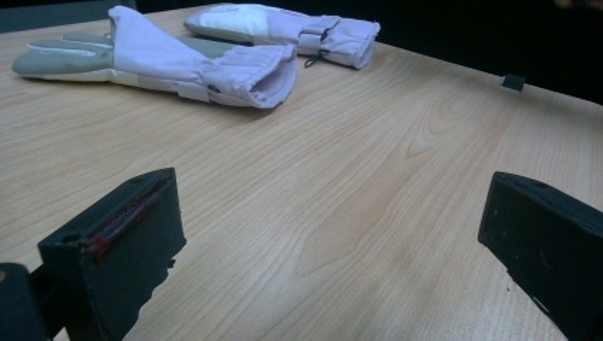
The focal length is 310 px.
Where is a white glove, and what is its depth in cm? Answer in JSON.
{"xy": [142, 60], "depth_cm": 25.6}
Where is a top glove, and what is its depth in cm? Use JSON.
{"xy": [333, 39], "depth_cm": 35.0}
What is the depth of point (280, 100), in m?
0.27
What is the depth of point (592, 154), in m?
0.25
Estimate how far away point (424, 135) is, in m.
0.25
